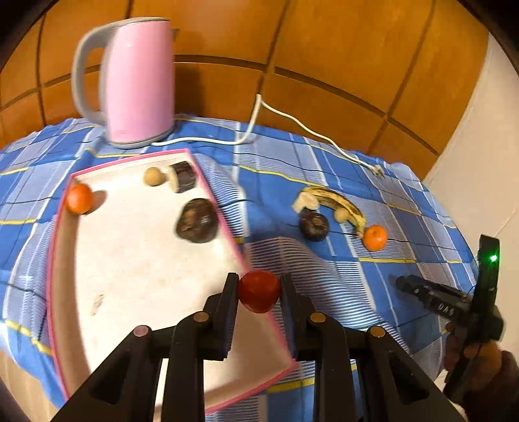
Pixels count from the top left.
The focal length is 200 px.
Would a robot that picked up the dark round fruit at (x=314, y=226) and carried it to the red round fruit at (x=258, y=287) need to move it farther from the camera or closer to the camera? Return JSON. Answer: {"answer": "closer"}
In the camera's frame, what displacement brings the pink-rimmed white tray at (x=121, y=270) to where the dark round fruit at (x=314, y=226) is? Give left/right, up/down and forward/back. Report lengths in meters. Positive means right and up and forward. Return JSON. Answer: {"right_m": 0.205, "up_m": 0.043, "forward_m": 0.083}
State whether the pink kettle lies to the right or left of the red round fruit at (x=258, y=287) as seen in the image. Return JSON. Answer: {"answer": "left"}
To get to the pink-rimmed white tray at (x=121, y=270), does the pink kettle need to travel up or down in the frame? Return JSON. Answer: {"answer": "down"}
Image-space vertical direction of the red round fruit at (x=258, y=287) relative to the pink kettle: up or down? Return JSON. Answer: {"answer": "down"}
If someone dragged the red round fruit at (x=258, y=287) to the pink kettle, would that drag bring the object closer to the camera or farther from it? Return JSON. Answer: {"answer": "farther"}
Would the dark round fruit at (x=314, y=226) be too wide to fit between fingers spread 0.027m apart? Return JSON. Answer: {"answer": true}
